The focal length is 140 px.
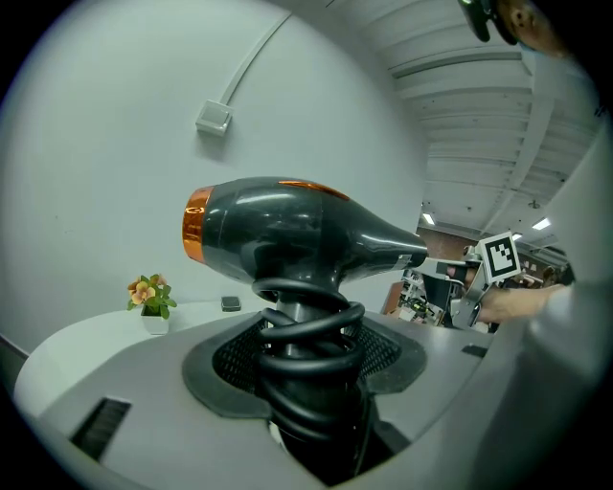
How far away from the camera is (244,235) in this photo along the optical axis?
0.281 feet

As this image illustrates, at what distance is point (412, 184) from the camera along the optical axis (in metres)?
0.967

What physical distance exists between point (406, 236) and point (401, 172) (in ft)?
3.392

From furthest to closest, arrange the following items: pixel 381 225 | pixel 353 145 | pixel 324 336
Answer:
pixel 353 145
pixel 381 225
pixel 324 336

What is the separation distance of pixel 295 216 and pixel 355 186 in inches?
24.63

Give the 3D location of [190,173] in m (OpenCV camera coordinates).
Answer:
(-0.284, -0.175, 0.280)

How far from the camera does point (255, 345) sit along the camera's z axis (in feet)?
0.268

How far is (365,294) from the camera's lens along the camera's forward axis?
3.005 feet

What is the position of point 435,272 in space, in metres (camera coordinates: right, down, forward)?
(0.212, 0.046, 0.187)

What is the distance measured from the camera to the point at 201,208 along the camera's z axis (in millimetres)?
85

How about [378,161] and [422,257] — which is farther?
[378,161]

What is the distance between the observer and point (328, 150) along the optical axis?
47.7 cm

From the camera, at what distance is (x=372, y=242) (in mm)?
102

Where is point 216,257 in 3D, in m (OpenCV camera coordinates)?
(-0.062, 0.009, 0.091)

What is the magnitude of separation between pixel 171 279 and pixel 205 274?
0.101m

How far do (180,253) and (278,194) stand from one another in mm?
398

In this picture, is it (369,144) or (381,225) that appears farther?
(369,144)

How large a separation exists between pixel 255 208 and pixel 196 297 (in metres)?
0.465

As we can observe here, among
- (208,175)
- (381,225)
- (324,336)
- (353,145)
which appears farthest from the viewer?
(353,145)

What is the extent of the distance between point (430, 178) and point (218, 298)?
2621 mm

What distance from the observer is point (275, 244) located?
0.288 feet

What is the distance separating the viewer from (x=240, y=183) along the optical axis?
0.093 m

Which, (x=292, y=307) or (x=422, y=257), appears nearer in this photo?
(x=292, y=307)
